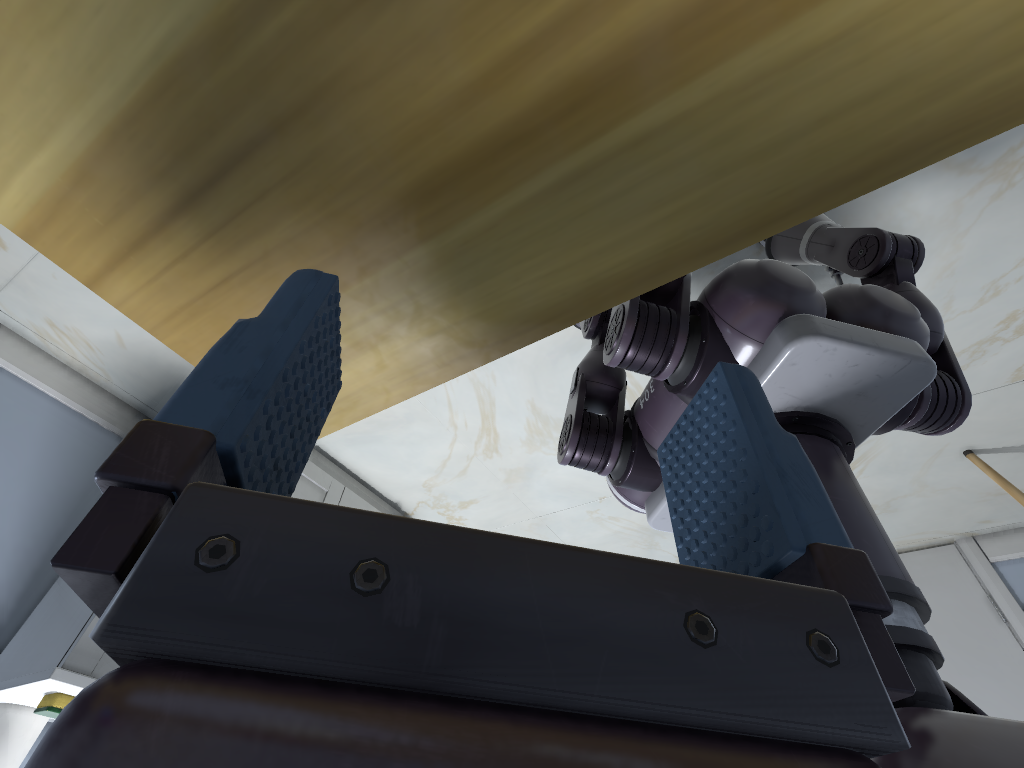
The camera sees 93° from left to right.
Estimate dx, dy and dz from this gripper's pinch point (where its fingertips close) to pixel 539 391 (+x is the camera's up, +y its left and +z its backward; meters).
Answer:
(-0.025, -0.079, -1.304)

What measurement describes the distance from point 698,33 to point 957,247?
4.018ft

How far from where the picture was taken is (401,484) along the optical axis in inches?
71.01

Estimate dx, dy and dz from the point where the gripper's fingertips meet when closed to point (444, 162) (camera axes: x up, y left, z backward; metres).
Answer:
(0.123, 0.040, -0.144)

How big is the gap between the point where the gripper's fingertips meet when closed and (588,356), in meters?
0.729

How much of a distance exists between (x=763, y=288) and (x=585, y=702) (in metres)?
0.618

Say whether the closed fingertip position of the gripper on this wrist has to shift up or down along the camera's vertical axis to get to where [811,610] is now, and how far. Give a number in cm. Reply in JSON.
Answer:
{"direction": "down", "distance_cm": 3.5}

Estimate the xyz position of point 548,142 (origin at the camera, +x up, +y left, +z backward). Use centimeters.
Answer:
(13.1, -2.0, -26.5)

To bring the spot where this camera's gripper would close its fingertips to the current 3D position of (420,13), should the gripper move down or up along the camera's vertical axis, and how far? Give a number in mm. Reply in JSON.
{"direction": "up", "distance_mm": 172}

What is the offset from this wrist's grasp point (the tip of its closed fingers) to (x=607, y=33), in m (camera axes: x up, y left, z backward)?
(0.163, -0.043, -0.099)

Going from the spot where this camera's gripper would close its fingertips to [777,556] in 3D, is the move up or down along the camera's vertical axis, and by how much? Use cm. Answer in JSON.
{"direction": "down", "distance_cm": 3.4}

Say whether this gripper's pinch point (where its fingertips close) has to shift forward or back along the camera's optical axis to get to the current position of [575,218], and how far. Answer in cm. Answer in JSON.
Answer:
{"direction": "forward", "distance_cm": 16.2}

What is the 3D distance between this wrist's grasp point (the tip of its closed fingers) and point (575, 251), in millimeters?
198

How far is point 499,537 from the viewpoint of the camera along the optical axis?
6.7 centimetres

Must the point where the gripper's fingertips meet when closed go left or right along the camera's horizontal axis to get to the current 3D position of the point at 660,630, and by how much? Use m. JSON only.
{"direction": "right", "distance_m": 0.017}

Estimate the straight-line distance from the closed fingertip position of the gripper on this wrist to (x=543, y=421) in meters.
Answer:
1.400

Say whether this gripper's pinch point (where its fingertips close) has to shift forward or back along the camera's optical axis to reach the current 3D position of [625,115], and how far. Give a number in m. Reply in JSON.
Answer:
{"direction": "forward", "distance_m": 0.122}

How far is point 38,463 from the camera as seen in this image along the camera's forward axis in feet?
4.417

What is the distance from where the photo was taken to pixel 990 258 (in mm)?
1076

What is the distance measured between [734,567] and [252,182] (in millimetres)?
317
